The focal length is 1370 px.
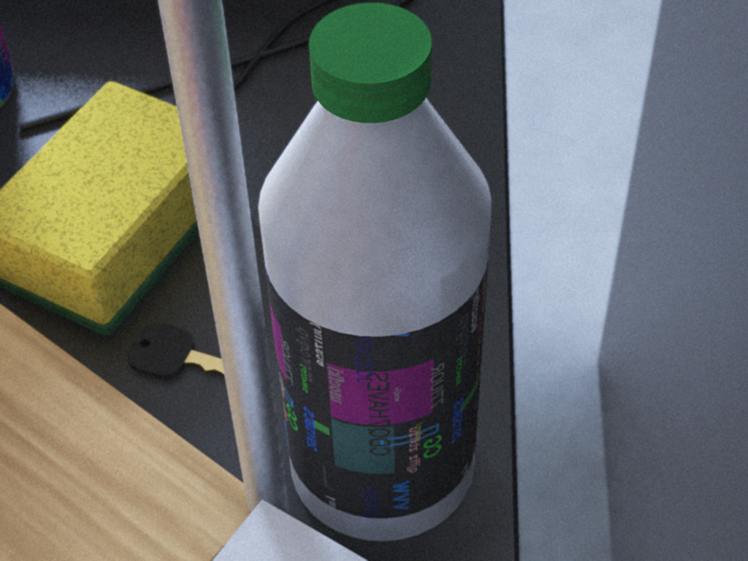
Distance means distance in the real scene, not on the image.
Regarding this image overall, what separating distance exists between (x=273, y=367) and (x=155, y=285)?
2.46 inches

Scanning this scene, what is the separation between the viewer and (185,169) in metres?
0.524

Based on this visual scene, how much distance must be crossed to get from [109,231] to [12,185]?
0.046m

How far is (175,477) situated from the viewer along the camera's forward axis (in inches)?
18.13

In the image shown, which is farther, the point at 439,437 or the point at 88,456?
the point at 88,456

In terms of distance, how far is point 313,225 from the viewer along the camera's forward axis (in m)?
0.357

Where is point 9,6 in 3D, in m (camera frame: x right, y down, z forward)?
(-0.172, -0.129, 0.645)

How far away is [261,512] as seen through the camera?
16.07 inches

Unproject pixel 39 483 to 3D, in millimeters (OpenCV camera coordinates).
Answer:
(-112, 68, 460)

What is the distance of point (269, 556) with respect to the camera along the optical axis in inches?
15.70

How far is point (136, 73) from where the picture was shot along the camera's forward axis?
2.013 ft

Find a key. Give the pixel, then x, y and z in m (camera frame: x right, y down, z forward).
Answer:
[168,353], at (-0.076, 0.027, 0.509)

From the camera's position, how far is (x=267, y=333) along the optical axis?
20.40 inches

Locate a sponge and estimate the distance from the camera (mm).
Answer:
(98, 210), 510 mm

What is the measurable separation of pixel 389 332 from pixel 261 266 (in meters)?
0.174

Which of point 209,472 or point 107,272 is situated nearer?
point 209,472

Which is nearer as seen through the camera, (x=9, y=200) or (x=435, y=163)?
(x=435, y=163)

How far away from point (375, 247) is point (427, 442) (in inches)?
3.54

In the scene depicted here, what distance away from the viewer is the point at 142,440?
0.470m
